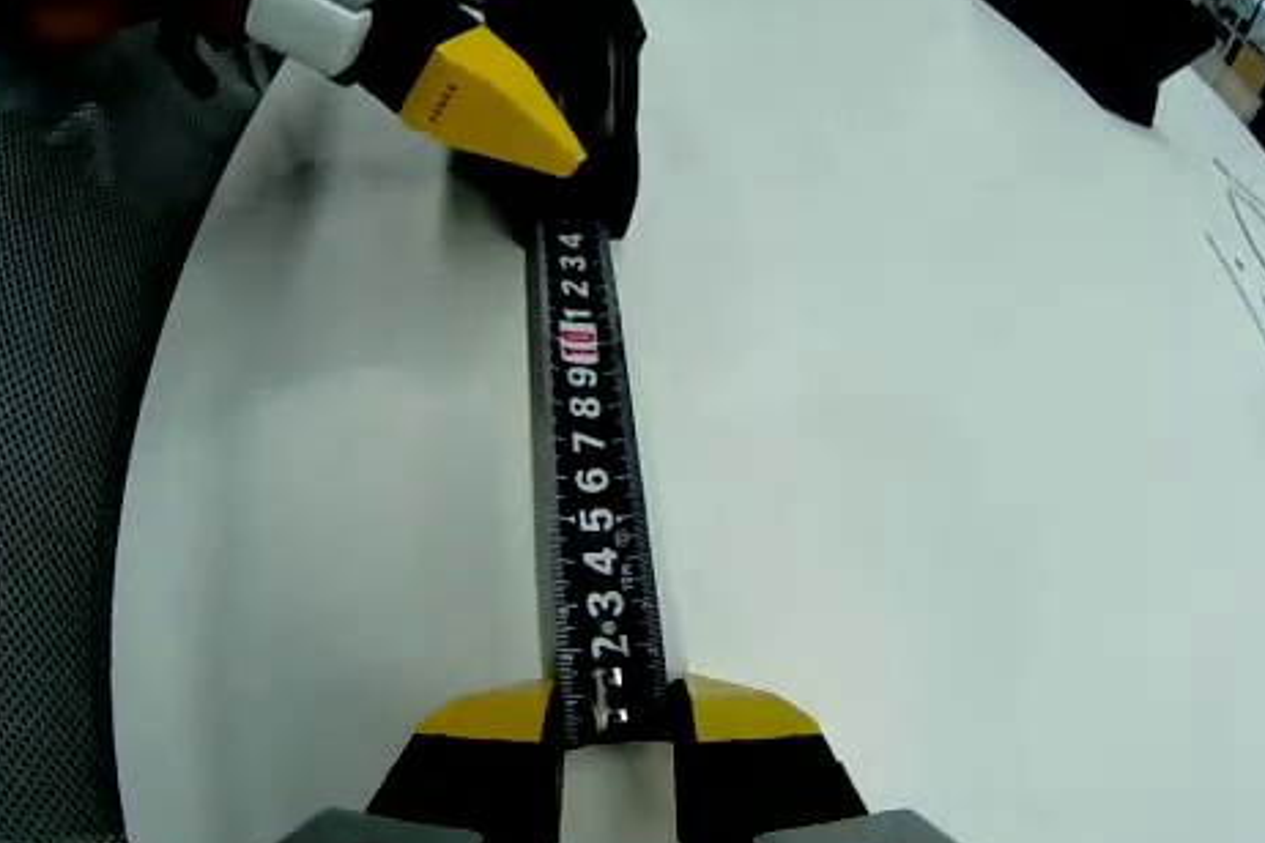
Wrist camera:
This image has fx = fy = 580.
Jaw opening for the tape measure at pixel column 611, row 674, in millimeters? 23
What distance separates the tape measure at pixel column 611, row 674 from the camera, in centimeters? 11
